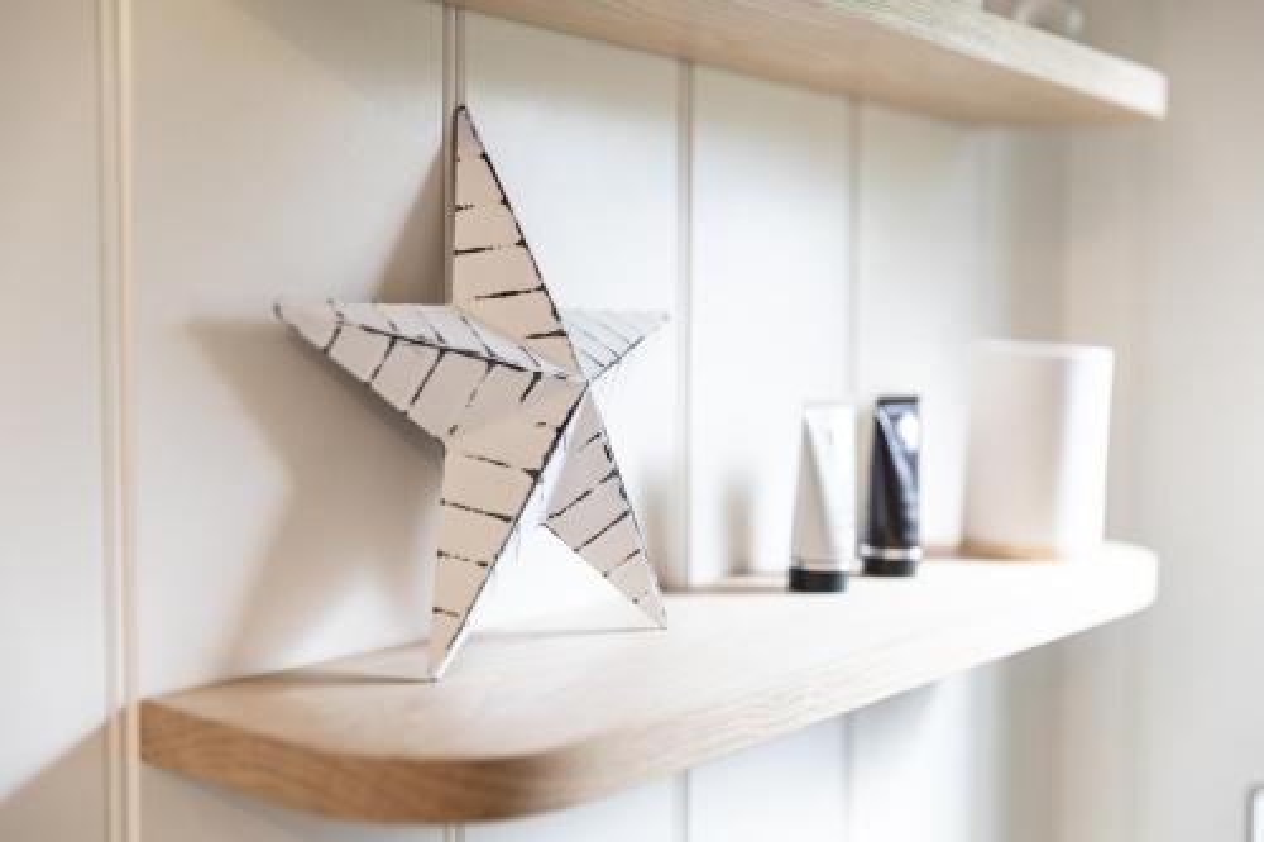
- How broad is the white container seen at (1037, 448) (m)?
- 0.09 metres
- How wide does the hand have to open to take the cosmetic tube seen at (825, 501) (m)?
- 0.04 metres
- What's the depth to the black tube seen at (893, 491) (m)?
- 1.45 metres
